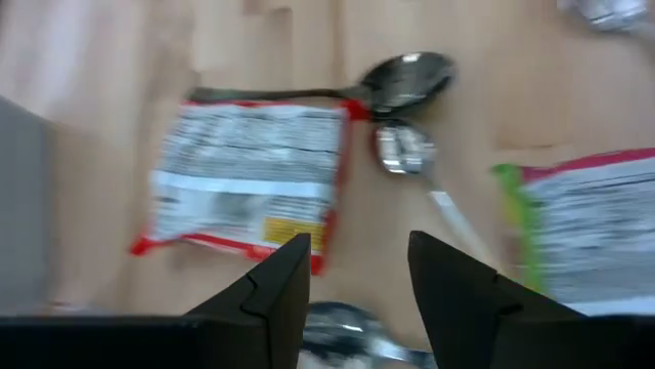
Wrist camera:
- the red-edged food packet @ (251, 175) lateral side: left
- fingertip plane to the red-edged food packet @ (251, 175): 92 mm
